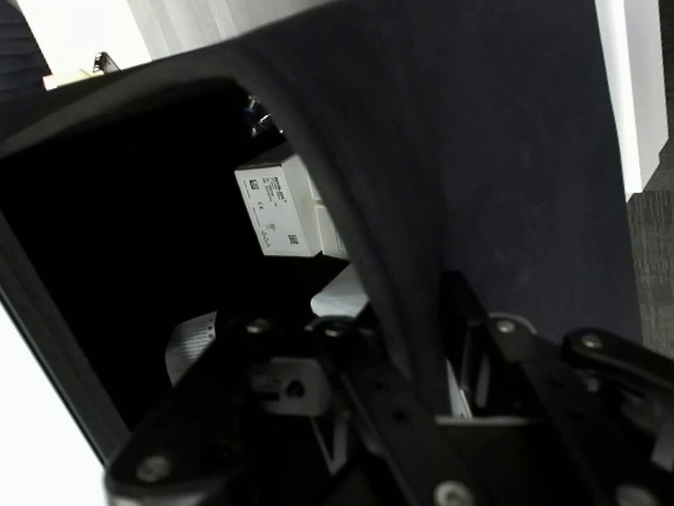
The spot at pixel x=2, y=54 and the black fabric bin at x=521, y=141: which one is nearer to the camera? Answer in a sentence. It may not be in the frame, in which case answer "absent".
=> When the spot at pixel x=2, y=54 and the black fabric bin at x=521, y=141 are compared by distance to the camera, the closer is the black fabric bin at x=521, y=141.
